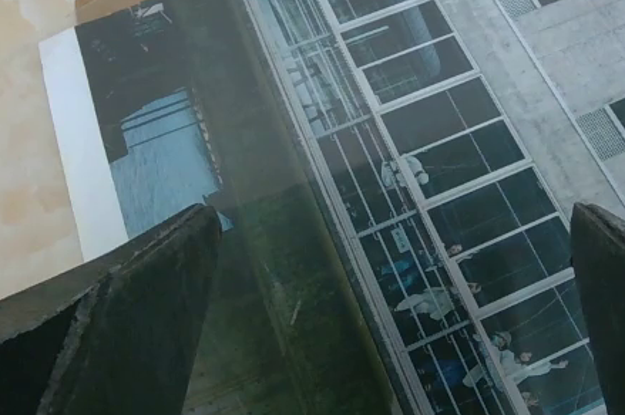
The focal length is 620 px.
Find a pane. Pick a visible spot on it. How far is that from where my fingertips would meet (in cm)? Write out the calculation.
Where the fingertips would meet: pixel (393, 223), depth: about 14.9 cm
Pane: pixel (419, 68), depth: about 21.0 cm
Ahead = object depth - fingertip depth = 21.0 - 14.9 = 6.1 cm
Right of the fingertips: about 0.9 cm
Down from the fingertips: about -4.5 cm
Straight-line distance = sqrt(ahead^2 + right^2 + down^2) = sqrt(6.1^2 + 0.9^2 + (-4.5)^2) = 7.6 cm
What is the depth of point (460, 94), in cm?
20.5
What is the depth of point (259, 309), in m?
0.178
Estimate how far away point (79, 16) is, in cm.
22.9
